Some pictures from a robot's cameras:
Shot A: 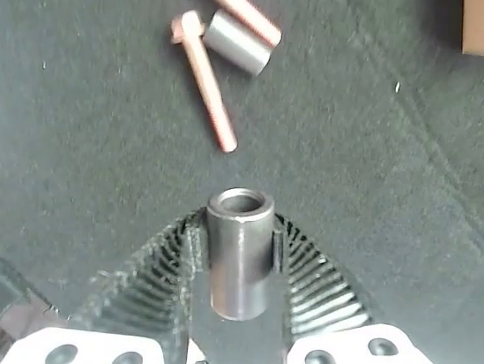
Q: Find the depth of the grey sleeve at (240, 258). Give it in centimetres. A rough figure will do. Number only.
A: 12
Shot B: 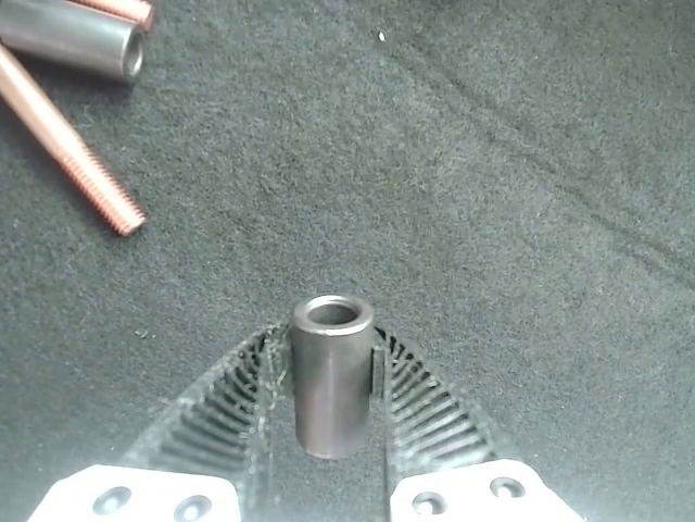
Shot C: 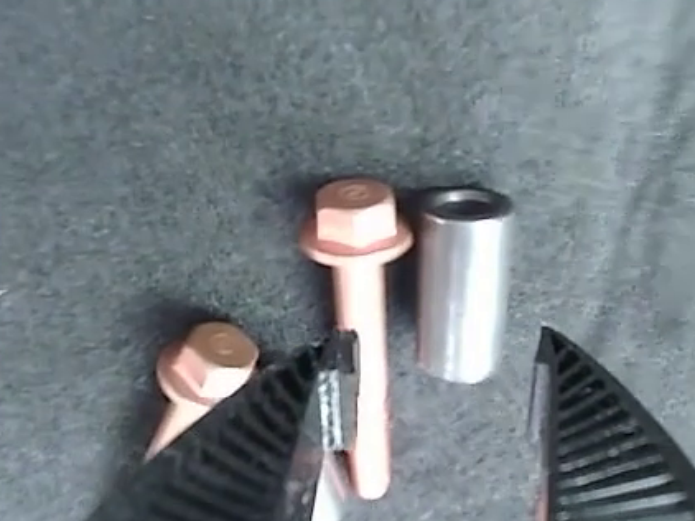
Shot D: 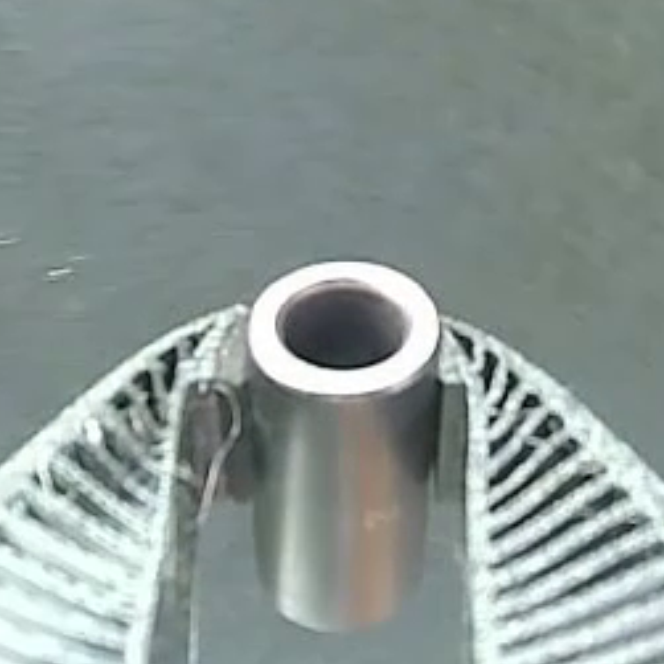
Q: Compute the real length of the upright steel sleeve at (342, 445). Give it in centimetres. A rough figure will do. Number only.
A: 4
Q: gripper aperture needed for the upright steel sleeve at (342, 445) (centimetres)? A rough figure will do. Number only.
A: 2
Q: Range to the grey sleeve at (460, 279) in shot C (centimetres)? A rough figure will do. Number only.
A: 14
